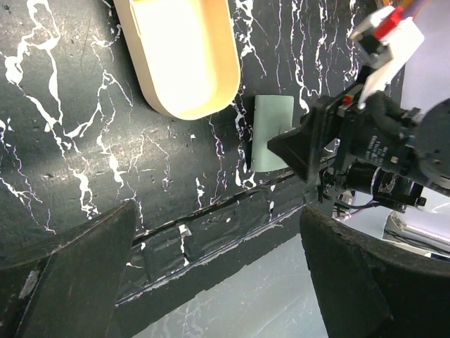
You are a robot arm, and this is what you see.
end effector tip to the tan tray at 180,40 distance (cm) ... 21
